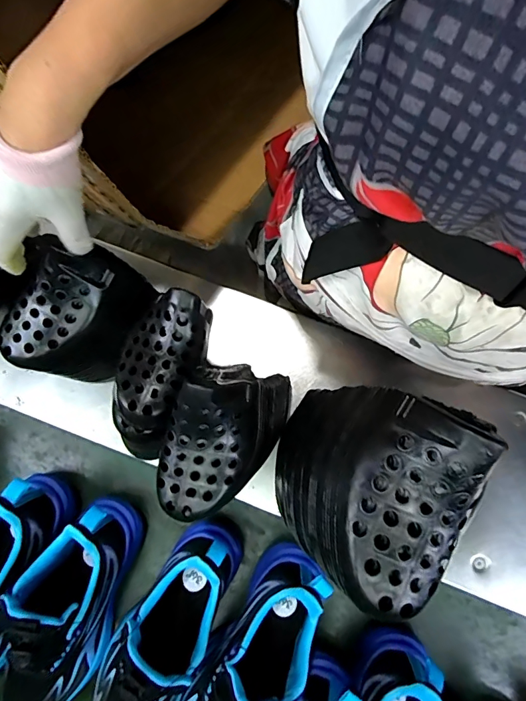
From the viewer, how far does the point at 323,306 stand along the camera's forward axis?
416 millimetres

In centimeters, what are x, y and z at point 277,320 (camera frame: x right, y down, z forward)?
(2.1, -4.1, 54.6)

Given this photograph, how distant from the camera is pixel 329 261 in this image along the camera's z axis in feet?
1.048

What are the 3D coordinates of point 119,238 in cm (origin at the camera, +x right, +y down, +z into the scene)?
(-25.1, -19.8, 73.4)

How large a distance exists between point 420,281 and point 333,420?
143mm

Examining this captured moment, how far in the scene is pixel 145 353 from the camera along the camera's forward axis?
1.215 ft

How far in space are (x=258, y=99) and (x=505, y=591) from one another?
0.797m

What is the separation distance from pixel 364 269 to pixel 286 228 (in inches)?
5.71

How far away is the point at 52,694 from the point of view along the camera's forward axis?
450 millimetres

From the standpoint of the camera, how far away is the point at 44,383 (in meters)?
0.533

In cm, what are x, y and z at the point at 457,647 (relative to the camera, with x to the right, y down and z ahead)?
(22.6, 34.2, 47.0)

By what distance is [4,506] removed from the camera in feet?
1.418

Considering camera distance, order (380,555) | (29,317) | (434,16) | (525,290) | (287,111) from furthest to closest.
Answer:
(287,111)
(29,317)
(380,555)
(525,290)
(434,16)

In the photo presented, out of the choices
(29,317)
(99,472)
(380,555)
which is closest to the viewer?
(380,555)

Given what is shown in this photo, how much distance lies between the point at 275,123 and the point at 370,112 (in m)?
0.514

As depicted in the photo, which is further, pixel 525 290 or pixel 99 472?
pixel 99 472

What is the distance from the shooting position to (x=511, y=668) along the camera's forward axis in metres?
0.473

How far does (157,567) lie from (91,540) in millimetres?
124

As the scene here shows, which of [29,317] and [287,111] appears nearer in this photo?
[29,317]

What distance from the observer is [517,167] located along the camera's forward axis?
13.9 centimetres

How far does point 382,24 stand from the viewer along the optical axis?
136 mm

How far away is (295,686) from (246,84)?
810 mm

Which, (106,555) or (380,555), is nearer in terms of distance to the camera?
(380,555)
